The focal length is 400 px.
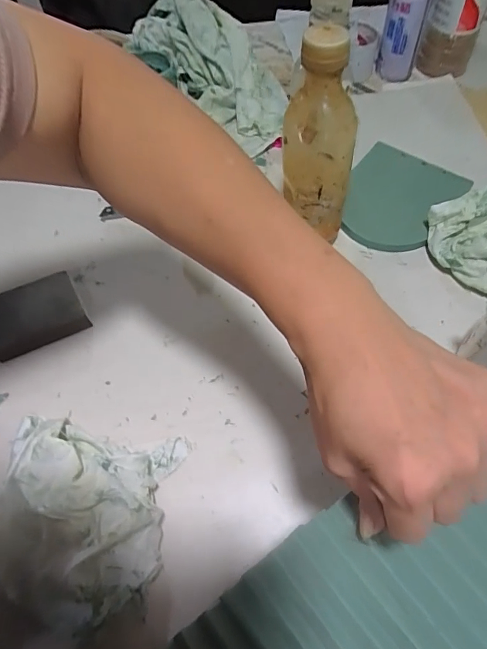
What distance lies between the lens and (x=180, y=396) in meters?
0.411

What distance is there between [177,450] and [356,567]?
20.7 cm

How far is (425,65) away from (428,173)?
0.301m

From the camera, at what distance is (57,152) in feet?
0.822

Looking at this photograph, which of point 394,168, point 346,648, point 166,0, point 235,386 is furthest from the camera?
point 166,0

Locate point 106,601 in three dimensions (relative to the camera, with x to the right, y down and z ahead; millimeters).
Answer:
(-104, 211, 287)

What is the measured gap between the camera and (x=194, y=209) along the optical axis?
22.6 centimetres

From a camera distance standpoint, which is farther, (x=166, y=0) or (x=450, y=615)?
(x=166, y=0)

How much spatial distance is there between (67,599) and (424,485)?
0.279 meters

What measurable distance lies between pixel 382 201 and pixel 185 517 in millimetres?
491

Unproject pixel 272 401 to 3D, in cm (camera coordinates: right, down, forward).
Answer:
(3.0, 8.2, 40.6)

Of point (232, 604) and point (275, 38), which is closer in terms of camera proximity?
point (232, 604)

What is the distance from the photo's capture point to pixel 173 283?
49.7 centimetres

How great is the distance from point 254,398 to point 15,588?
25.2 centimetres

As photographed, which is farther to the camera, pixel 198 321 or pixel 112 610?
pixel 198 321

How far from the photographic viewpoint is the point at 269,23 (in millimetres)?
874

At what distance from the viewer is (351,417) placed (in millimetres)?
170

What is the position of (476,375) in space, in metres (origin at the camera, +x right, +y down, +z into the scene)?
(0.107, 0.024, 0.175)

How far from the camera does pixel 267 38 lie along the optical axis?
853mm

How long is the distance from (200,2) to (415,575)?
2.612ft

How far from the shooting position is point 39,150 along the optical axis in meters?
0.247

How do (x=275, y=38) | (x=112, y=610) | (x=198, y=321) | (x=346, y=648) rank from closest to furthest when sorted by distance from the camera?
(x=346, y=648)
(x=112, y=610)
(x=198, y=321)
(x=275, y=38)

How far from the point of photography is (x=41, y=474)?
301mm
